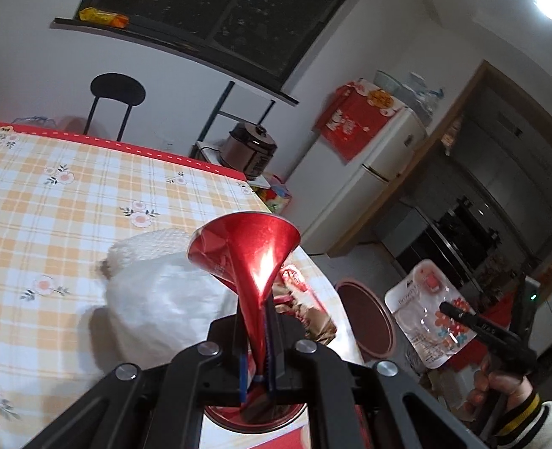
**Question:** Are the camera and the pack @ x=421, y=313 more than 500 millimetres apart?
**Answer:** No.

**Question:** Distance of the bin @ x=367, y=317 relative to the black chair @ x=118, y=88? Say it as you would aloud.
**Answer:** One thousand two hundred thirty-nine millimetres.

**Question:** Compute the depth of the surface at x=282, y=41 in camera coordinates. Say it as you would aloud.
**Answer:** One thousand four hundred thirty-two millimetres.

**Question:** Camera-to-black chair @ x=118, y=88 range? Say it as you would aloud.
**Answer:** Seven hundred ninety-five millimetres.

**Question:** Depth of the surface at x=210, y=126 from the viewer? Say it as you would aloud.
**Answer:** One thousand five hundred three millimetres.

